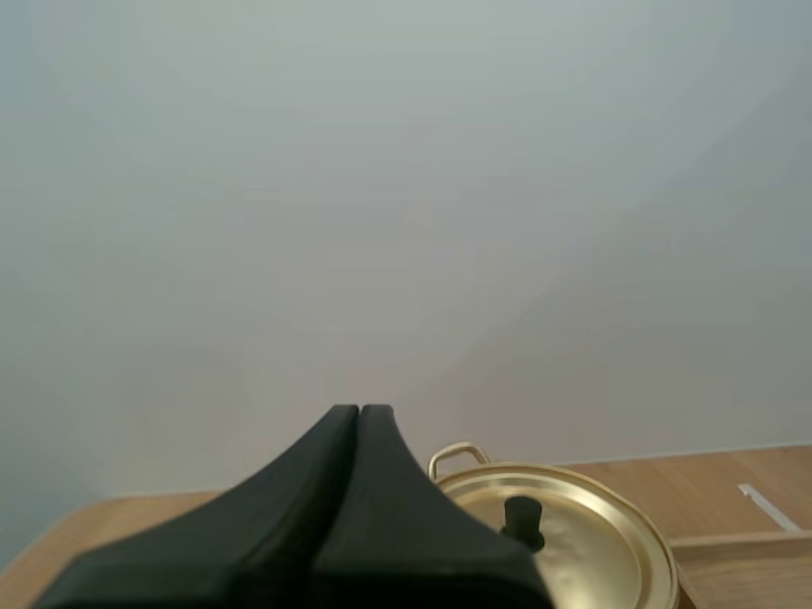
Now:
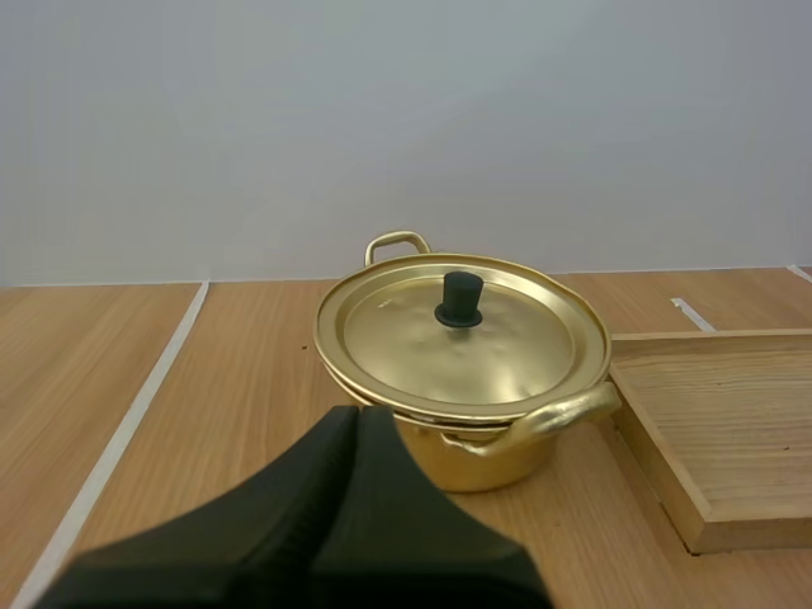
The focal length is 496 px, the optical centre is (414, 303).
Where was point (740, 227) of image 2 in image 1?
[795, 404]
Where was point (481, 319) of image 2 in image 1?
[544, 542]
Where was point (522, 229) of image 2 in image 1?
[573, 420]
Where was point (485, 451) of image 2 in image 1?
out of view
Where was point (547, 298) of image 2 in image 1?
[606, 511]
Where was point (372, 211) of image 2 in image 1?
[431, 413]
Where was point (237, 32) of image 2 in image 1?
[315, 279]
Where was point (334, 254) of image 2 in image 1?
hidden
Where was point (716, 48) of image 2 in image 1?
[726, 254]
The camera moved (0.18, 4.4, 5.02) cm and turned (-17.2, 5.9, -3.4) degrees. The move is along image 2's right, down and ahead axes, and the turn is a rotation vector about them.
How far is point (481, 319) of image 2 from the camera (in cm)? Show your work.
Same point in image 1: (544, 542)
Lens distortion: small
With the camera's turn undone = (544, 542) rotated by (17.2, -5.9, 3.4) degrees = (473, 380)
Disparity in y = 380 − 319 = 61 px
Pixels from centre = 380 − 303 = 77 px
Depth = (focal length × move down − pixels from centre × move ahead) / disparity = (496 × 4.4 − 77 × 5.02) / 61 = (2182.4 − 386.54) / 61 = 1795.86 / 61 = 29.4 cm
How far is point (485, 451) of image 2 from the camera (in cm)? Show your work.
Same point in image 1: out of view, so can't triangulate
Depth ≈ 22.4 cm
